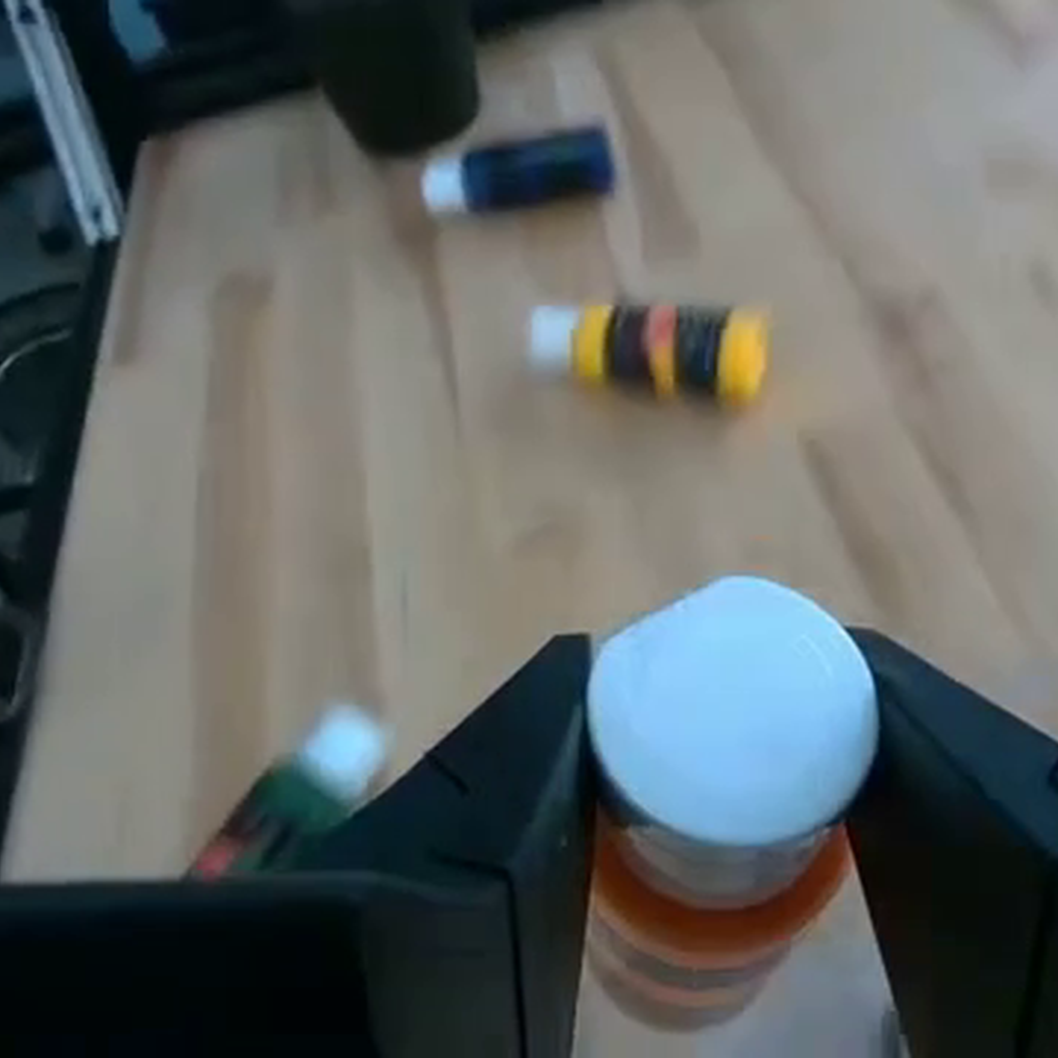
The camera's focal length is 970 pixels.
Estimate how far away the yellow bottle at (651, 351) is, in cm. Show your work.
Real size ~ 10.2 cm
Endpoints: (529, 345), (764, 358)
Size in pixels = sqrt((764 - 529)**2 + (358 - 345)**2) = 235 px
Depth = focal length * real size / size in pixels = 970 * 10.2 / 235 = 42.1 cm
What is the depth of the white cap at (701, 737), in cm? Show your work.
Real size ~ 2.7 cm
Endpoints: (612, 782), (862, 657)
Size in pixels = sqrt((862 - 612)**2 + (782 - 657)**2) = 280 px
Depth = focal length * real size / size in pixels = 970 * 2.7 / 280 = 9.4 cm
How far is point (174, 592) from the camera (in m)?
0.395
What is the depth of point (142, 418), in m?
0.465
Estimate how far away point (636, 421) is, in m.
0.409
